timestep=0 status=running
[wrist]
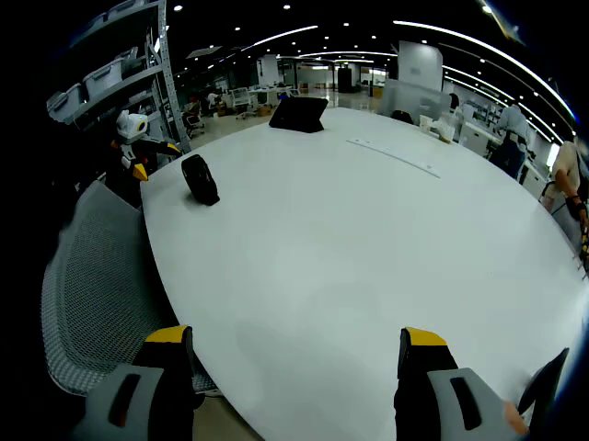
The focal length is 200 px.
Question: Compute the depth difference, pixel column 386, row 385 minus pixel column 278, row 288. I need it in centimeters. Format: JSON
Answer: {"result_cm": -9.1}

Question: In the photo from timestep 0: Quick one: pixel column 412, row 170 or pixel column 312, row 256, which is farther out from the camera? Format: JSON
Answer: {"result": "pixel column 412, row 170"}

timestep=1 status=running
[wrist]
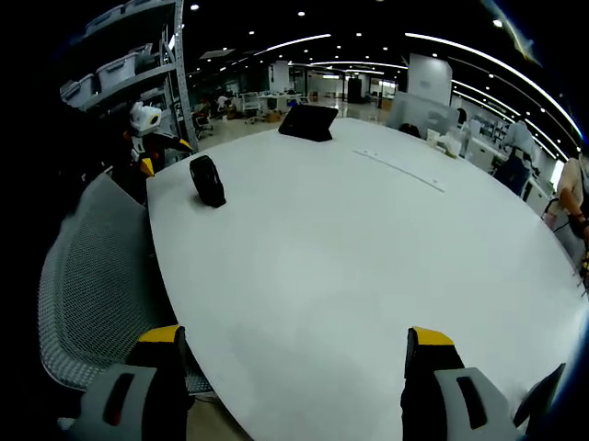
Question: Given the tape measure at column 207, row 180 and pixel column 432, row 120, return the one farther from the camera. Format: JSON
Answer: {"result": "pixel column 432, row 120"}

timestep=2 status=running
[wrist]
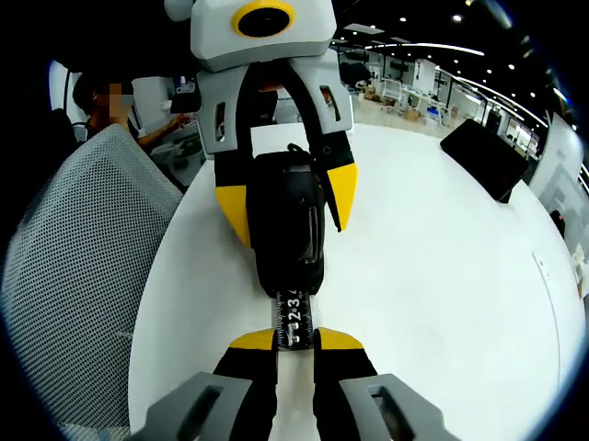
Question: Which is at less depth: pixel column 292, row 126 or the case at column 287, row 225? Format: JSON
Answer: {"result": "case at column 287, row 225"}

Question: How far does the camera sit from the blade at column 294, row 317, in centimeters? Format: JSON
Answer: {"result_cm": 12.1}

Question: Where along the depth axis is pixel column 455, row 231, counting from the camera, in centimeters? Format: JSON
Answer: {"result_cm": 18.4}

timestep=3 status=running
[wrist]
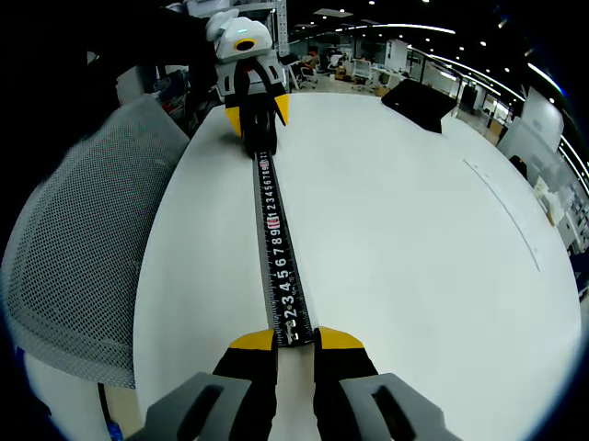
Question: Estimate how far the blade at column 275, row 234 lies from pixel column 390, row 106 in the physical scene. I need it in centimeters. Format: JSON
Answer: {"result_cm": 58.8}

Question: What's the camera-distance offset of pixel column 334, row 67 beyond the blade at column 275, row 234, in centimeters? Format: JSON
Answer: {"result_cm": 265.8}

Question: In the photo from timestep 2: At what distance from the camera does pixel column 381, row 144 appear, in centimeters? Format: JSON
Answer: {"result_cm": 34.4}

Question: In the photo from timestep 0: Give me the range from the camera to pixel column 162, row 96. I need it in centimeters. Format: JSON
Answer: {"result_cm": 94.5}

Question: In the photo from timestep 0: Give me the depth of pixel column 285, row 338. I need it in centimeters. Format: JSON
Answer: {"result_cm": 17.8}

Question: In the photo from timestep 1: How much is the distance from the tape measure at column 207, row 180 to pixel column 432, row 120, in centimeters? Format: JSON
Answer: {"result_cm": 116.8}

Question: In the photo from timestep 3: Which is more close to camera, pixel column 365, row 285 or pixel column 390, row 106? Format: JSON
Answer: {"result": "pixel column 365, row 285"}

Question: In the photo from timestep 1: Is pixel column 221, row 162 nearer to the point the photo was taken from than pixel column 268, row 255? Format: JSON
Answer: {"result": false}

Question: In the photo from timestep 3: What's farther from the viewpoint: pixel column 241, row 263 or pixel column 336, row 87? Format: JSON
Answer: {"result": "pixel column 336, row 87"}

